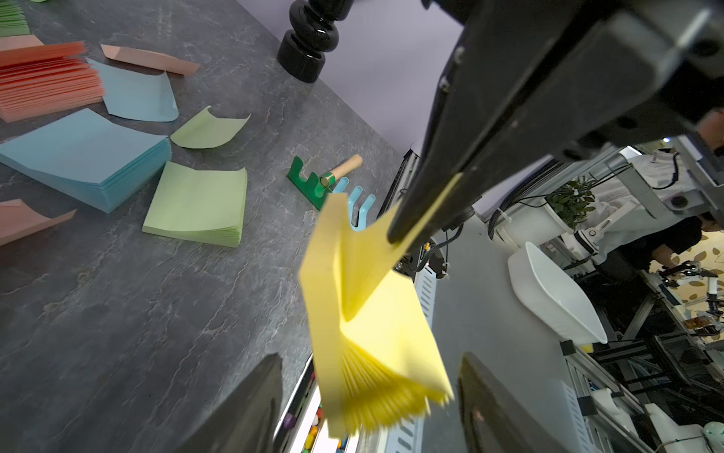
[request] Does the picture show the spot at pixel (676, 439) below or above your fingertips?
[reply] below
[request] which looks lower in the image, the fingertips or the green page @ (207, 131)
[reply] the fingertips
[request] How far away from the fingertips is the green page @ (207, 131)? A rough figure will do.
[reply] 33 centimeters
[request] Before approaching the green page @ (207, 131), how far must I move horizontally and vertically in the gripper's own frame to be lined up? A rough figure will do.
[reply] left: 19 centimeters, up: 4 centimeters
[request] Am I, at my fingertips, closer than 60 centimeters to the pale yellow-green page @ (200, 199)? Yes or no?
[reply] yes
